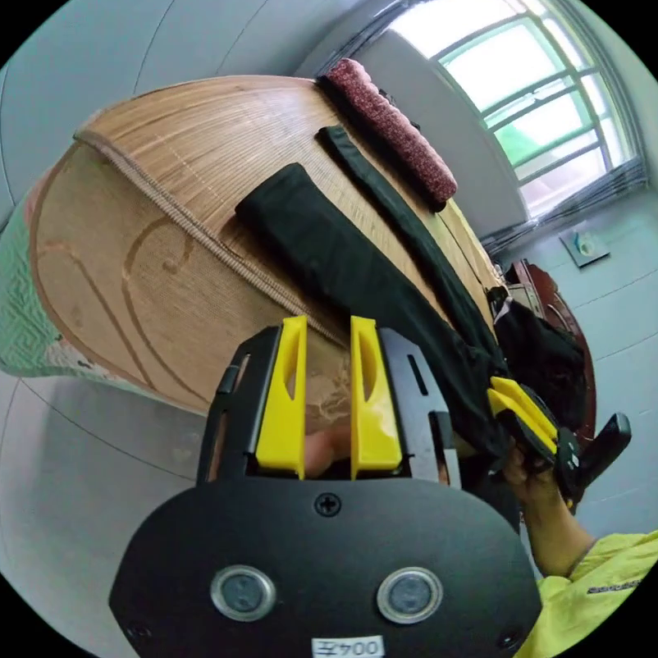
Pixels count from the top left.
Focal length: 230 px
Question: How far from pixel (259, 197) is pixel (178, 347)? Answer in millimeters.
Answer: 155

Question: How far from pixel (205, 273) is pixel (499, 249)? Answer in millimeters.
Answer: 3149

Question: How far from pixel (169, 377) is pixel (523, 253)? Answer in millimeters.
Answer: 3359

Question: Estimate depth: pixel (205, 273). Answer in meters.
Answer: 0.169

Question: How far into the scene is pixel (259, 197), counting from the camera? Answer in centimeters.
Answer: 17.8

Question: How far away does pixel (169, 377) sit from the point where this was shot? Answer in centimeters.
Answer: 20.6

